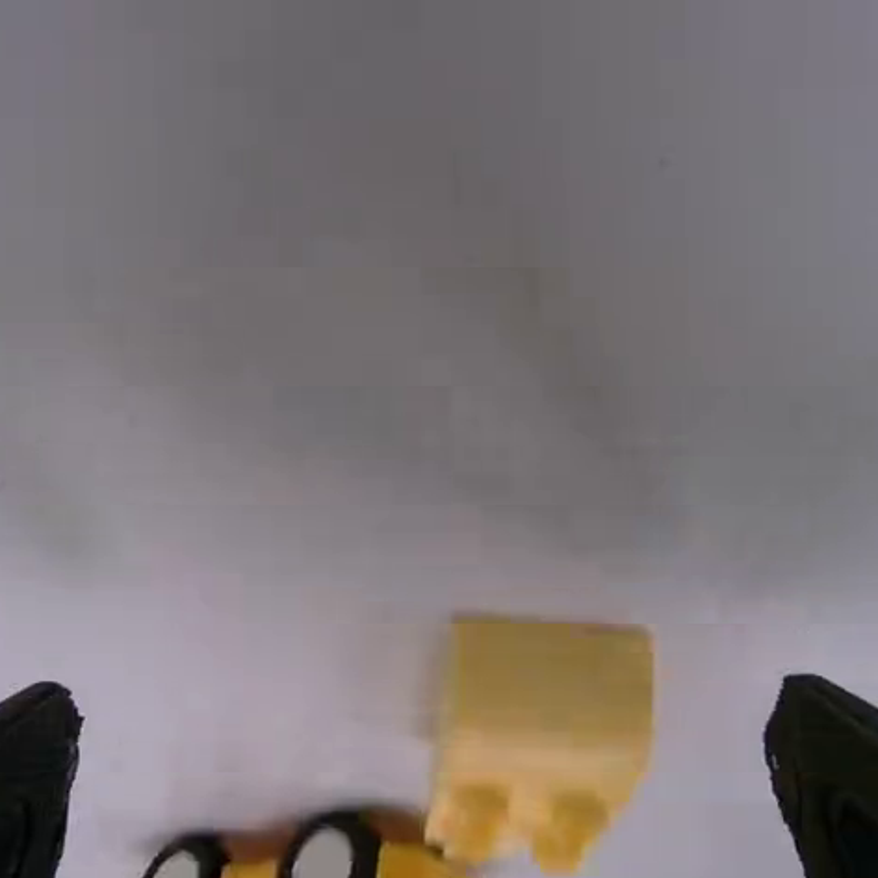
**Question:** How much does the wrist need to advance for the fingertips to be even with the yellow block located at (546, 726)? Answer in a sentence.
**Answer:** The along-axis distance from the fingertips to the yellow block located at (546, 726) works out to 0.5 inches.

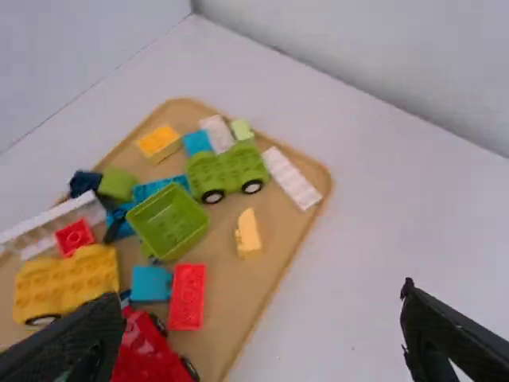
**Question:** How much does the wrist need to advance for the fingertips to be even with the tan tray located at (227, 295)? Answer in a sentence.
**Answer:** The along-axis distance from the fingertips to the tan tray located at (227, 295) works out to 6.9 inches.

